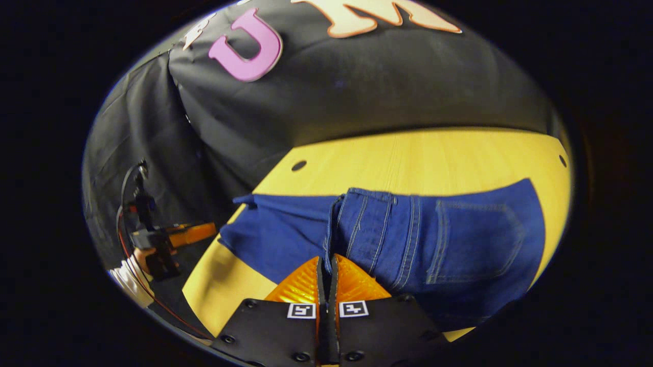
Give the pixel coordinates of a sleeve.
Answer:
(130, 282)

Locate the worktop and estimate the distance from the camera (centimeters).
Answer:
[434, 153], 27.9 centimeters

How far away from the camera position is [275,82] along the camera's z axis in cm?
39.5

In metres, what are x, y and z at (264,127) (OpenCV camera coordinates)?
(-0.236, -0.247, 0.564)

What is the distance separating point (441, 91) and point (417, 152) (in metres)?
0.211

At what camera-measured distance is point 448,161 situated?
9.64 inches

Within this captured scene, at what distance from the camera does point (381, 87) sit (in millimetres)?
332

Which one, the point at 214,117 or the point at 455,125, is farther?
the point at 214,117

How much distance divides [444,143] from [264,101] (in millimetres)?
551

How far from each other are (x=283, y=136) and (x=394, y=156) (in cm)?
42.2

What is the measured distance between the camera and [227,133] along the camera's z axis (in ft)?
2.075

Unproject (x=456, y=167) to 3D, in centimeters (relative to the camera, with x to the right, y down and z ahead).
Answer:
(23.1, -3.3, 22.4)

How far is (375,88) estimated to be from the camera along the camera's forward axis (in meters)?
0.340

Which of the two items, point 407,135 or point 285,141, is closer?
point 407,135

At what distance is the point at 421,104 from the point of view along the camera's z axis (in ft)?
1.072

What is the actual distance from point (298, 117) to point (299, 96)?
0.089 m

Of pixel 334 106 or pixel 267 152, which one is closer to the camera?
pixel 334 106

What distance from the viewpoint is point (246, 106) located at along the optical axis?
497 millimetres

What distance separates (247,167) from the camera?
0.774 meters
